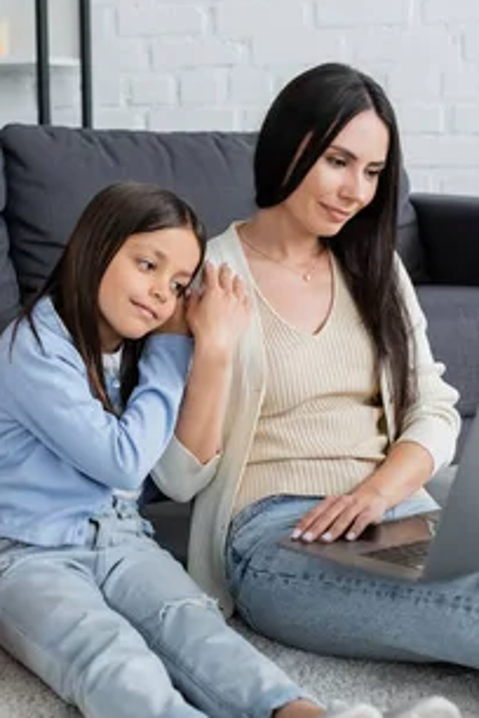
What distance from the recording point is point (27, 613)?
1538mm

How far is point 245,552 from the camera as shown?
1.65 metres

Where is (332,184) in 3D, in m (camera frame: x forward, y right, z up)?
(1.67, 0.11, 0.20)

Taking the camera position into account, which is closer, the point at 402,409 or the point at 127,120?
the point at 402,409

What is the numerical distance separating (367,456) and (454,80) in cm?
204

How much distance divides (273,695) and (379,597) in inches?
9.7

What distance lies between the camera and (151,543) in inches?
67.5

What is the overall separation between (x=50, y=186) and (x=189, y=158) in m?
0.29

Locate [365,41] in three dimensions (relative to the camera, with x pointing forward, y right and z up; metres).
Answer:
(3.58, 0.31, 0.79)

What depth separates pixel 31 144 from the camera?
99.4 inches

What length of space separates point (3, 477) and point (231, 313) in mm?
330

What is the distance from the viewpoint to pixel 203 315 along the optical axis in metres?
1.63

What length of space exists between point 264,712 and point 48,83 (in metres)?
2.30

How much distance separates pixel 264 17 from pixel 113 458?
2266 mm

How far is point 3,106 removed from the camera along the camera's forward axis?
377 cm

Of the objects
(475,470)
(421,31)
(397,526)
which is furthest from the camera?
(421,31)

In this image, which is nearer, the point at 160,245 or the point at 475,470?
the point at 475,470

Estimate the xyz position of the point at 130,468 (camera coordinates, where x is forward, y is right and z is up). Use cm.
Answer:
(160, -12, -12)

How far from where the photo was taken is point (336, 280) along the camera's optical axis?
179cm

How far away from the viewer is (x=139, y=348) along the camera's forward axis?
172 cm

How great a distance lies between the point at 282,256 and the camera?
1.76m

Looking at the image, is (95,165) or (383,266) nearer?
(383,266)

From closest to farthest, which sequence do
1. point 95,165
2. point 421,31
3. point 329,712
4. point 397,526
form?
point 329,712, point 397,526, point 95,165, point 421,31
